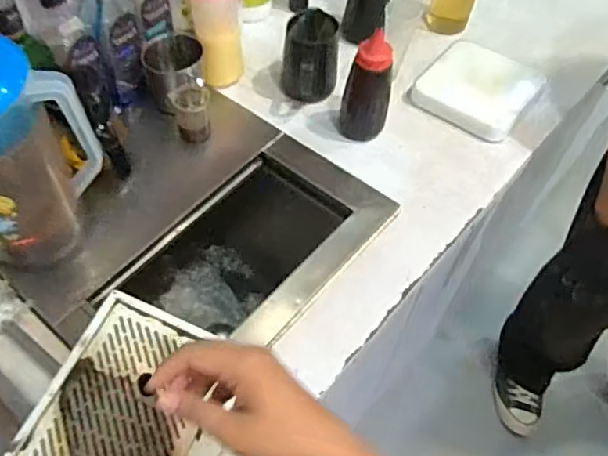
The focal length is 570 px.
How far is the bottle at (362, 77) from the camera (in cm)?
82.6
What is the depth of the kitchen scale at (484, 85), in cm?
88.8
